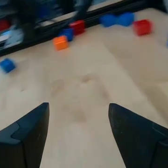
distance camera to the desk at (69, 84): 29 cm.
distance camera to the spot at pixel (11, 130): 6 cm.
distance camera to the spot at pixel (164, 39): 33 cm.
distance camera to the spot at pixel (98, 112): 23 cm.
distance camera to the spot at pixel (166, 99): 23 cm.
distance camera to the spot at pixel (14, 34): 46 cm.
